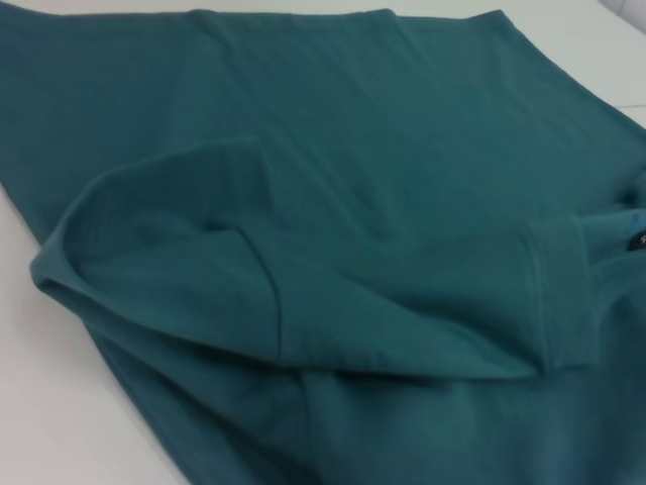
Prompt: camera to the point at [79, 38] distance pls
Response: 377 mm, roughly.

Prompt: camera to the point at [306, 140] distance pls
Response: 374 mm, roughly.

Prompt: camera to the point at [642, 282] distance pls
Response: 372 mm, roughly.

